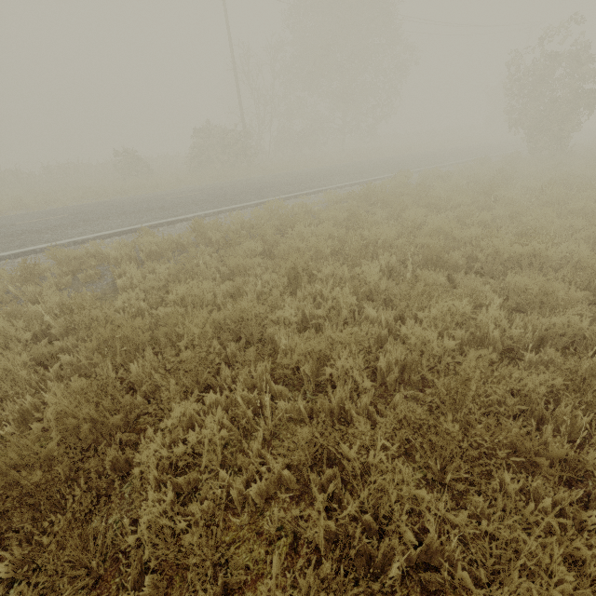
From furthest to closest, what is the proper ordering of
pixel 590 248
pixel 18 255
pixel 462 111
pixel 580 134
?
1. pixel 462 111
2. pixel 580 134
3. pixel 18 255
4. pixel 590 248

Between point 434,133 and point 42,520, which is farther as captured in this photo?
point 434,133

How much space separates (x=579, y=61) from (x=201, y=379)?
2173 centimetres

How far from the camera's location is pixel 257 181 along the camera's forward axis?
15.5 meters

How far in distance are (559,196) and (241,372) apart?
32.8 ft

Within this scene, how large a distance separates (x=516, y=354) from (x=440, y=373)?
40.6 inches

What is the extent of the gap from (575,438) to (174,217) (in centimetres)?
1041

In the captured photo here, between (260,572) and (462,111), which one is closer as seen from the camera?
(260,572)

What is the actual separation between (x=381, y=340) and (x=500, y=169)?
1187 cm

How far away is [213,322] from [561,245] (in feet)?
19.3

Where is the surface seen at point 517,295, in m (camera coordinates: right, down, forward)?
(3.17, -0.03, 4.31)

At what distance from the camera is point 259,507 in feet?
7.44

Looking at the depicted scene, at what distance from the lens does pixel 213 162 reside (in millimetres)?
22266

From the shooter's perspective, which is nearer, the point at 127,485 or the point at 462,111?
the point at 127,485

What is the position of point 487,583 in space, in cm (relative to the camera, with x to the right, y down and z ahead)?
(115, 173, 181)

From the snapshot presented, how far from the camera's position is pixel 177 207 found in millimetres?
10938

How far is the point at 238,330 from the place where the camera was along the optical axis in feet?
13.9

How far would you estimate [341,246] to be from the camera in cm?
667

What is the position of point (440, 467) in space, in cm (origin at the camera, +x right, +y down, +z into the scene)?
(107, 127, 224)

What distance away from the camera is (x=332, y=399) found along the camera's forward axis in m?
2.72

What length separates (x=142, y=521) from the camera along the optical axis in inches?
73.5

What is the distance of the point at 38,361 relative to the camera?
13.2 ft

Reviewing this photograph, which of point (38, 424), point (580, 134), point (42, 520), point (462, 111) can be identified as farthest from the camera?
point (462, 111)
